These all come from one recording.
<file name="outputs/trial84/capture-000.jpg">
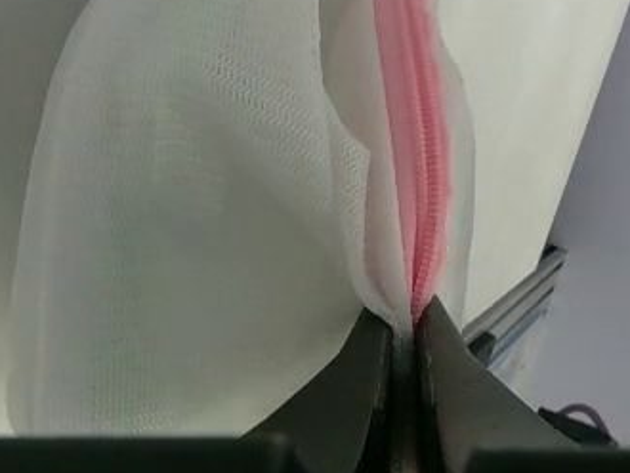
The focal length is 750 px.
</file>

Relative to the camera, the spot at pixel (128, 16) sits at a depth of 0.137 metres.
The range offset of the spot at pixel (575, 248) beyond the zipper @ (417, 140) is 0.632 metres.
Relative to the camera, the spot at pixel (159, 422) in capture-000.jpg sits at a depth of 0.138 metres.
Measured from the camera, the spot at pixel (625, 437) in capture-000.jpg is 0.771 metres away.
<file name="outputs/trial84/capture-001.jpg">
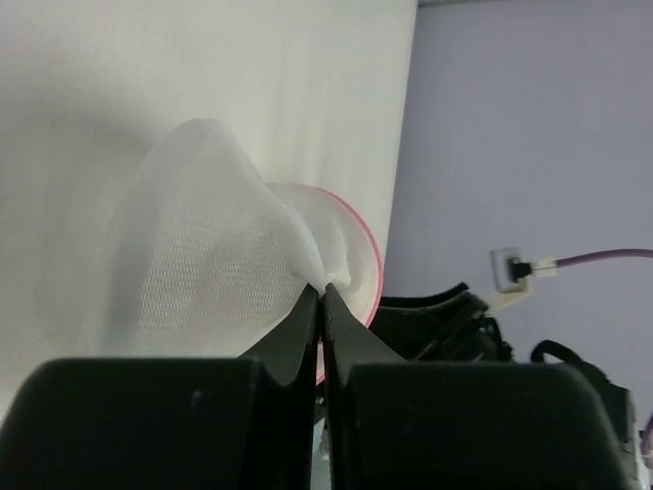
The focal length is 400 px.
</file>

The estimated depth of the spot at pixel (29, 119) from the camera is 0.174 metres.
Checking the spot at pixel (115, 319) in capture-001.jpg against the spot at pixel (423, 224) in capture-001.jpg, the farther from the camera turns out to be the spot at pixel (423, 224) in capture-001.jpg.
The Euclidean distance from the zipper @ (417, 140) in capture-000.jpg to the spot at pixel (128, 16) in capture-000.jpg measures 0.056 metres.
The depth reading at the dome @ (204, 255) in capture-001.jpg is 0.163 metres.
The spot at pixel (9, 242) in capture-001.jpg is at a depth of 0.172 metres.
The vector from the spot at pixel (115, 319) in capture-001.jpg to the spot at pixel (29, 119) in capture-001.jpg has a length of 0.097 metres.
